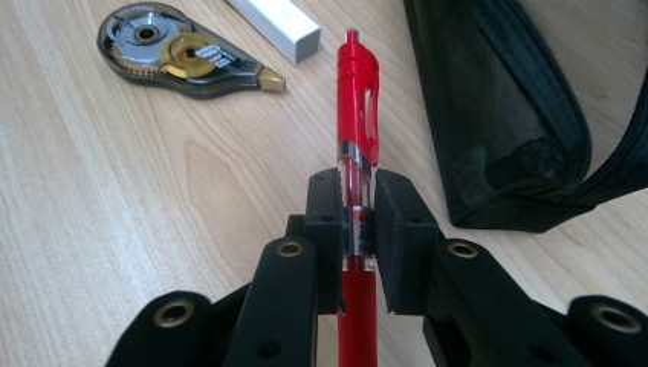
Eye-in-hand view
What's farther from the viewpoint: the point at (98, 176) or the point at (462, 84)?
the point at (98, 176)
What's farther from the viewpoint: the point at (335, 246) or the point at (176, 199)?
the point at (176, 199)
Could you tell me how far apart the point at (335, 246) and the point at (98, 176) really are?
13 centimeters
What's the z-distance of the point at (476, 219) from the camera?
14 centimeters
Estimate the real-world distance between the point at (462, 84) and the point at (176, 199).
13 centimeters
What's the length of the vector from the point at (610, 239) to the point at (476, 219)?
8 centimeters
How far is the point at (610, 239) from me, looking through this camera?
16 centimeters
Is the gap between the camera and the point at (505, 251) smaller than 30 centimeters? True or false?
true
